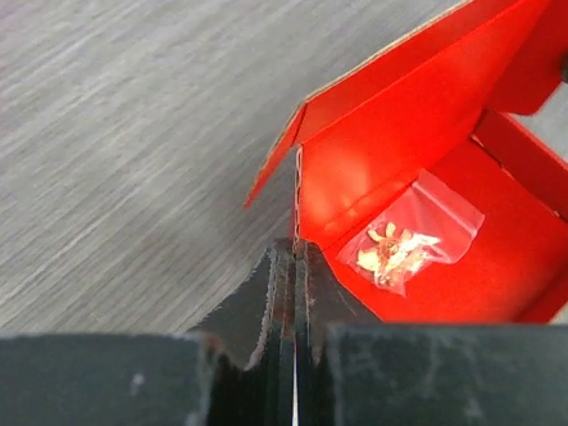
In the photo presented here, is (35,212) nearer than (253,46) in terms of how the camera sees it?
Yes

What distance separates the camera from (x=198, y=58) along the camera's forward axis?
0.233 meters

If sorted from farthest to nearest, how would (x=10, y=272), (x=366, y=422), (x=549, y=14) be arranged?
(x=10, y=272)
(x=549, y=14)
(x=366, y=422)

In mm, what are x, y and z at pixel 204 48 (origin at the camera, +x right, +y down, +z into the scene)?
(-37, -77, 235)

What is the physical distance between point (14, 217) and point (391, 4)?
0.686ft

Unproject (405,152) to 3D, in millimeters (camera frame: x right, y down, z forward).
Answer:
(49, -24, 198)

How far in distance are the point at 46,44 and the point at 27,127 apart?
0.127ft

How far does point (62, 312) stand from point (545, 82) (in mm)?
211

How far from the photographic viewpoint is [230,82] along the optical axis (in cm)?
23.5

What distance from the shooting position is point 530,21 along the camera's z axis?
17.0 centimetres

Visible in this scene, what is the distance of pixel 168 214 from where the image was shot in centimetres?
21.9

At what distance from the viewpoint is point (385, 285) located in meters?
0.219

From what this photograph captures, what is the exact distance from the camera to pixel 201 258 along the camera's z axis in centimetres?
21.9

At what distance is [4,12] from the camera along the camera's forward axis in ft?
0.712

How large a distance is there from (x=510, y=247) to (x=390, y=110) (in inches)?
4.60

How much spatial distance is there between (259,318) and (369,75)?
0.068 meters

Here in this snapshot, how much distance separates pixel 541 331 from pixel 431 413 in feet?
0.035

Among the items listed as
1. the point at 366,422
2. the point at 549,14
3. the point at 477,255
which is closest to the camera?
the point at 366,422

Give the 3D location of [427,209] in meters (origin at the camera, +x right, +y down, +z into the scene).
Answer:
(0.066, -0.002, 0.231)

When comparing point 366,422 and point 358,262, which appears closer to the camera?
point 366,422

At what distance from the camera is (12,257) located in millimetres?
202

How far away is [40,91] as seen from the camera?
0.215m
